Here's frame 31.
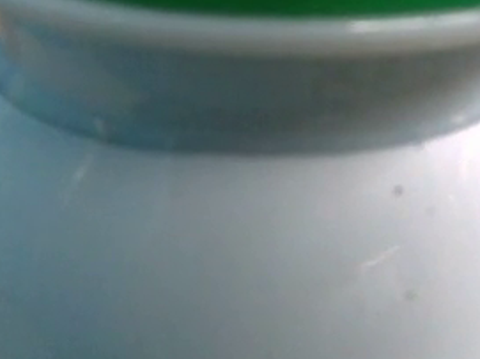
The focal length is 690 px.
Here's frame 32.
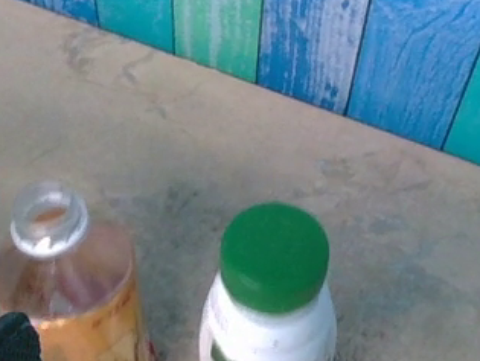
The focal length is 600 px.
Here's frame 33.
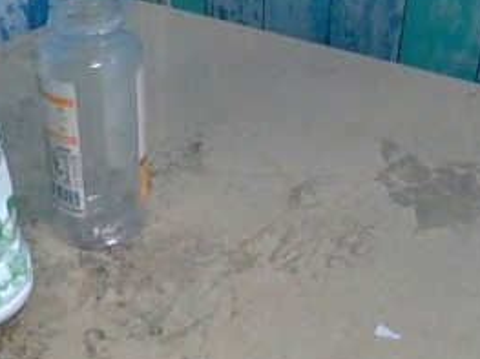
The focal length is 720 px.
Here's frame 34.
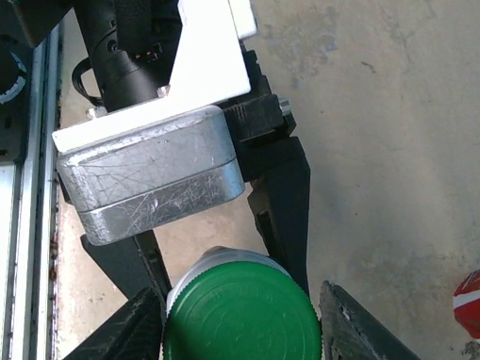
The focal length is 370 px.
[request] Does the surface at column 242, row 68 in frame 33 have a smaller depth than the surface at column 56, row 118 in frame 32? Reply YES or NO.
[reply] NO
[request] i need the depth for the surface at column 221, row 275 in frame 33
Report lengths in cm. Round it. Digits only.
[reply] 41
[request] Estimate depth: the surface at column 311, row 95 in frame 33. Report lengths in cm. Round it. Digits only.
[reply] 62
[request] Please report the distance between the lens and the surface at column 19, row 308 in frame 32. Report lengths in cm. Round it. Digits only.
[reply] 27
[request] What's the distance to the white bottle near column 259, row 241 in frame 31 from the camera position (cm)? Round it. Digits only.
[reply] 6
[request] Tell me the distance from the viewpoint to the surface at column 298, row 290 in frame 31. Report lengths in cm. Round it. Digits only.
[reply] 6
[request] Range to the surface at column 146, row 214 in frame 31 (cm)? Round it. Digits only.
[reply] 6
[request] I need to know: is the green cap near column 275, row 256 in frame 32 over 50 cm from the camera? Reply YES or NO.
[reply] NO
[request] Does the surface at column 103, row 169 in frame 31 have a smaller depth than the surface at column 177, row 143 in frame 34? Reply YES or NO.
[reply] YES
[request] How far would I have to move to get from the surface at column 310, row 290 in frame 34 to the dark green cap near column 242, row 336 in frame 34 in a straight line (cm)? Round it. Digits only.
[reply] 29
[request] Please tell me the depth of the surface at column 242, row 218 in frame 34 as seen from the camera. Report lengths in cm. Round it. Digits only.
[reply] 38
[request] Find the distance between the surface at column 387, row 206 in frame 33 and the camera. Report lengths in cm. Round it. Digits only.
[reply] 48
